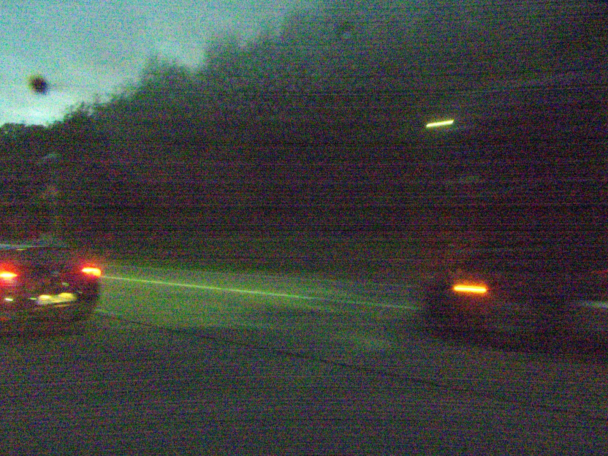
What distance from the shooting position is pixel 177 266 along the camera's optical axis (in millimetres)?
19536

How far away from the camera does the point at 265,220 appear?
28.6 m

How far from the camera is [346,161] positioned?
27.7 metres

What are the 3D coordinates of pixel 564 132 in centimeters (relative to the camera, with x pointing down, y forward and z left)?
(-119, 470, -336)

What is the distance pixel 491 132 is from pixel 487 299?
228cm

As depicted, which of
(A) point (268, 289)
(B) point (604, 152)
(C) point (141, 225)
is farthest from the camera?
(C) point (141, 225)

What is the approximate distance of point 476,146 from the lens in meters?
5.82

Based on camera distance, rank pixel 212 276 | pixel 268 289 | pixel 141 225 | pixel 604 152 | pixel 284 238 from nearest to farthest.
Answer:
pixel 604 152
pixel 268 289
pixel 212 276
pixel 284 238
pixel 141 225

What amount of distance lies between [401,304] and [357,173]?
1464cm

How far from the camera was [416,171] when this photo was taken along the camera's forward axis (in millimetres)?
22380

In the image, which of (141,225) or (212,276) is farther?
(141,225)

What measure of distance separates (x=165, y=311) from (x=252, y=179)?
23223 mm

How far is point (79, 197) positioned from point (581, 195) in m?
46.0

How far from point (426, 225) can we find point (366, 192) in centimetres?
490

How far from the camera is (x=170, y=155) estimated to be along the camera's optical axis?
119ft

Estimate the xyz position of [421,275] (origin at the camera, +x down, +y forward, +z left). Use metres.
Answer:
(1.61, 12.95, -4.14)

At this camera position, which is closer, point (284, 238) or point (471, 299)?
point (471, 299)

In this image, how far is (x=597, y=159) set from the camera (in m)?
4.36

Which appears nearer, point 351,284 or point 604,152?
point 604,152

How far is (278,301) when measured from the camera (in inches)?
359

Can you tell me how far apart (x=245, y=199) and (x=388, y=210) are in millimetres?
13647

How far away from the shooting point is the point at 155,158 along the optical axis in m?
44.5

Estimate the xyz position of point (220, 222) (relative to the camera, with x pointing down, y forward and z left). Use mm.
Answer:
(-396, 32010, 7049)
